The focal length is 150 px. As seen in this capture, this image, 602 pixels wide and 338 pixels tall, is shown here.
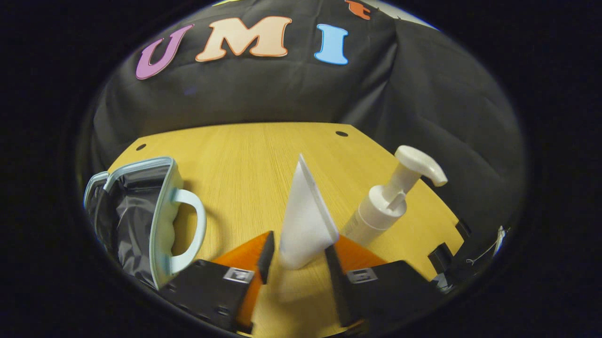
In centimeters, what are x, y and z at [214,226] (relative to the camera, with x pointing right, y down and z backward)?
(-13.3, 9.7, -18.9)

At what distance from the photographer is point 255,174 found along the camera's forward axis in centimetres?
30.4

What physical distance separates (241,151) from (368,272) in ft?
1.29

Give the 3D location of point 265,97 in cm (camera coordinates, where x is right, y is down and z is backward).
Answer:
(-14.5, -34.7, -53.8)

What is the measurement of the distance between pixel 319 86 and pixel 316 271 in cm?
72.0

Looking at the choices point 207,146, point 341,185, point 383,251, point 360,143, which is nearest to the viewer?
point 383,251

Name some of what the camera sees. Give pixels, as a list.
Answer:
- open suitcase (141, 220)
- white tube (305, 220)

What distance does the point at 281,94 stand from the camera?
55.0cm

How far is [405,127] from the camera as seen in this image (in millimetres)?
665

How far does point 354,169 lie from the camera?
14.39 inches

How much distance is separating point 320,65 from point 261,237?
2.339 feet

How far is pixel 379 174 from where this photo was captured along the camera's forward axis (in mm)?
357

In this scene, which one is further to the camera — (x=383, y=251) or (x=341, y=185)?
(x=341, y=185)

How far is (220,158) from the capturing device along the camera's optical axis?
340mm

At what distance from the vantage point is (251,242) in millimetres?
107

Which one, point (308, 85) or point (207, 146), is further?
point (308, 85)

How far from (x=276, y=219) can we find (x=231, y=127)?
48.0 centimetres

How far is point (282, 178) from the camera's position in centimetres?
30.3
